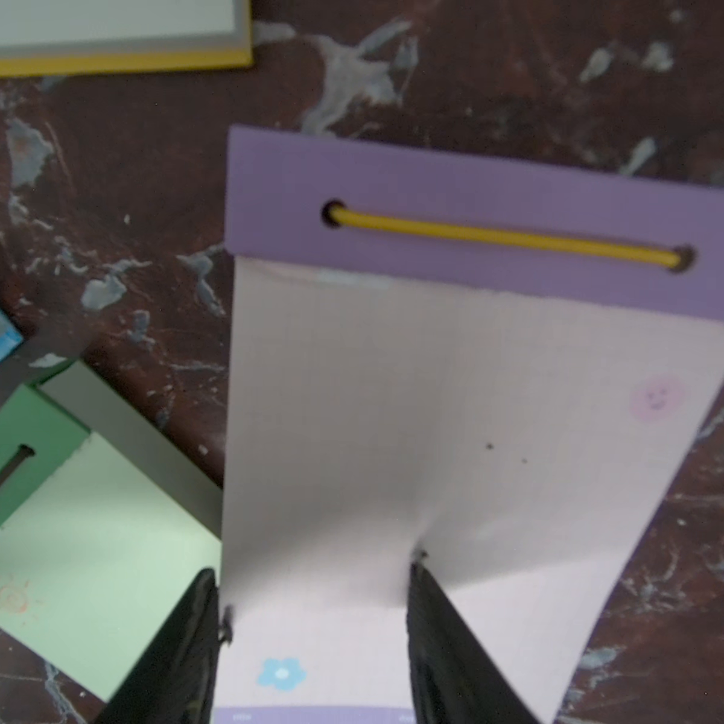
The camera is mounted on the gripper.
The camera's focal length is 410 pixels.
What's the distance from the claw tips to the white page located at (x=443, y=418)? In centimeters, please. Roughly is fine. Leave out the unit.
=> 5
